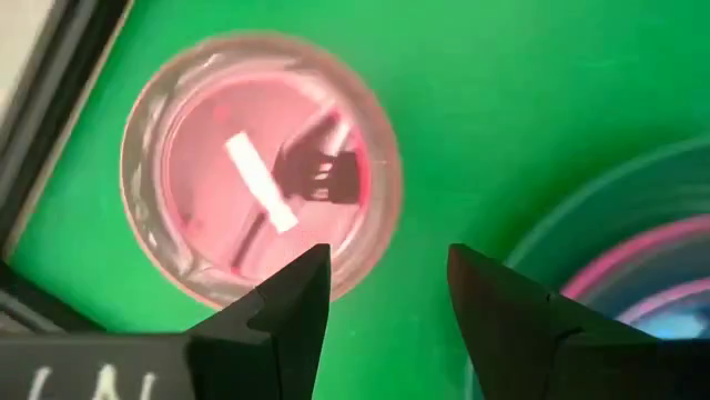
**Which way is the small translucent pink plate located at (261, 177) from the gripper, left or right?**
I'm going with left.

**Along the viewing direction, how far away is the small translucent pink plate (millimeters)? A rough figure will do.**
Approximately 204 mm.

